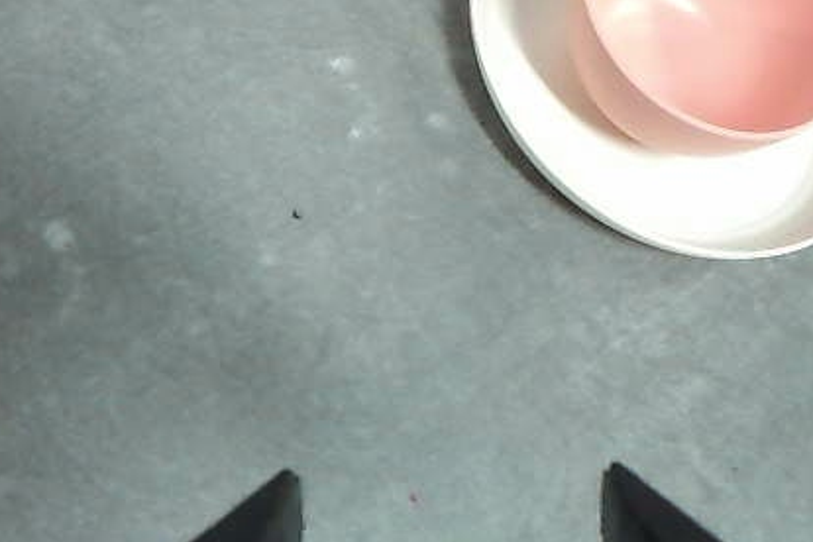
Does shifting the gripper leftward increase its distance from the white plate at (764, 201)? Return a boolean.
True
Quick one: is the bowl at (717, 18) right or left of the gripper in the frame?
right
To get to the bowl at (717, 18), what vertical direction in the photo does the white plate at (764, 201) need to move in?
up
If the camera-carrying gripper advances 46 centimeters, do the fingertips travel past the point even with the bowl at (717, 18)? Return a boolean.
True
